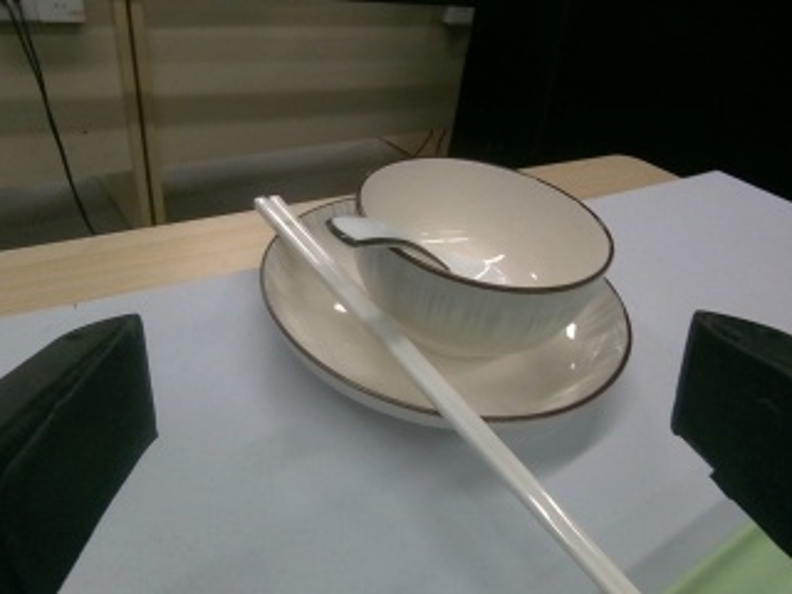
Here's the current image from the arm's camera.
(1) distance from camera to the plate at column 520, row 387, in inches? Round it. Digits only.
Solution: 10
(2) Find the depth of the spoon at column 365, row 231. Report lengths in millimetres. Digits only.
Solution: 187
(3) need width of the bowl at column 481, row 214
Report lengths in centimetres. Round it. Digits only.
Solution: 11
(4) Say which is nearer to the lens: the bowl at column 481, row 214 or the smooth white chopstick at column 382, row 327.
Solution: smooth white chopstick
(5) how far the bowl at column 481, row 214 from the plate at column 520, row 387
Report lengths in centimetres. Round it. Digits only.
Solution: 9
